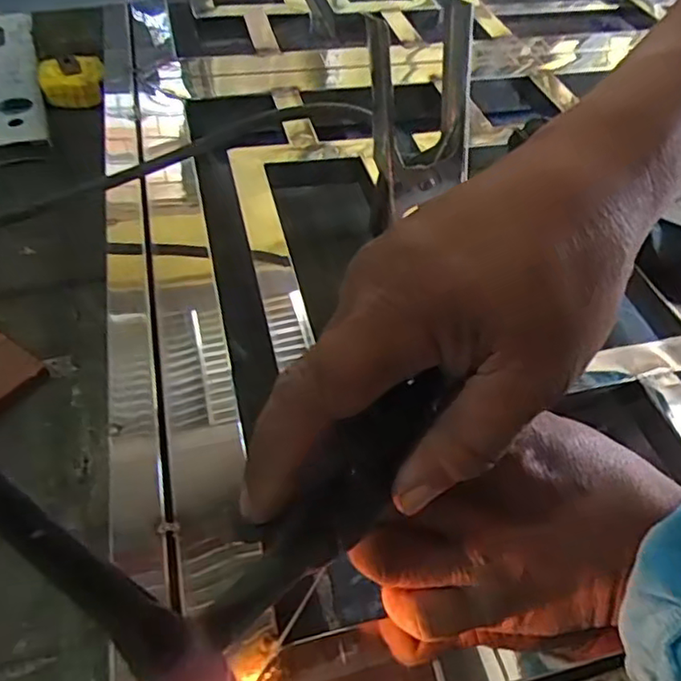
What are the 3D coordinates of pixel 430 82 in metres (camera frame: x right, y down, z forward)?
(0.085, -0.244, 0.578)

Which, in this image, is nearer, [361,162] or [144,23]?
[361,162]

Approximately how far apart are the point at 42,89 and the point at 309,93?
26.3cm

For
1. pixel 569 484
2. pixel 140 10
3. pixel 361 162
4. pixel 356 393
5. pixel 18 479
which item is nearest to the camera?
pixel 356 393

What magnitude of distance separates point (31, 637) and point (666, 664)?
10.93 inches

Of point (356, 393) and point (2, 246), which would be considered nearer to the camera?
point (356, 393)

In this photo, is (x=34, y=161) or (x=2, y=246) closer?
(x=2, y=246)

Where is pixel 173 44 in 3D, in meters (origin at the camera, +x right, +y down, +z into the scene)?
(-0.177, -0.314, 0.651)

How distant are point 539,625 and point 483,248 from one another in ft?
0.530

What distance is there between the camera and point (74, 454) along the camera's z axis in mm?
362

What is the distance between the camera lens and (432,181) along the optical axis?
0.375 meters

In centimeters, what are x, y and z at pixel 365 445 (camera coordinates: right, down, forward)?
(0.8, 3.4, 19.8)

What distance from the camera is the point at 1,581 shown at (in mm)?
307

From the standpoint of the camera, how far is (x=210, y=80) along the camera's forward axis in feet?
1.802

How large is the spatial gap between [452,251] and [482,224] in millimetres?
13

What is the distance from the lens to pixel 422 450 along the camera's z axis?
0.194m

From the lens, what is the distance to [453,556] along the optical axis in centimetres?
23.5

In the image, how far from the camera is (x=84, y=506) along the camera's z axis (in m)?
0.339

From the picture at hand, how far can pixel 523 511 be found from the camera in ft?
0.765

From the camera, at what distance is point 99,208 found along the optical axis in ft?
1.328

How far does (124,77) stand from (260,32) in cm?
20.2

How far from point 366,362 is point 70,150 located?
0.482 m

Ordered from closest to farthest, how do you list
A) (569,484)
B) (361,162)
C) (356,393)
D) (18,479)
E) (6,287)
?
(356,393), (569,484), (18,479), (6,287), (361,162)
